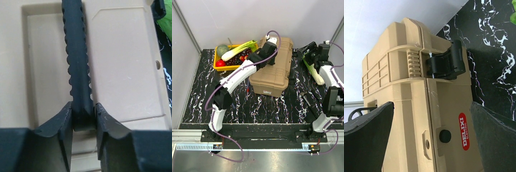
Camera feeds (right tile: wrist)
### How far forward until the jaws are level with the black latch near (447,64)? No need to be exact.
about 0.12 m

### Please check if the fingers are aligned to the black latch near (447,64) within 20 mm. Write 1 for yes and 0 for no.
0

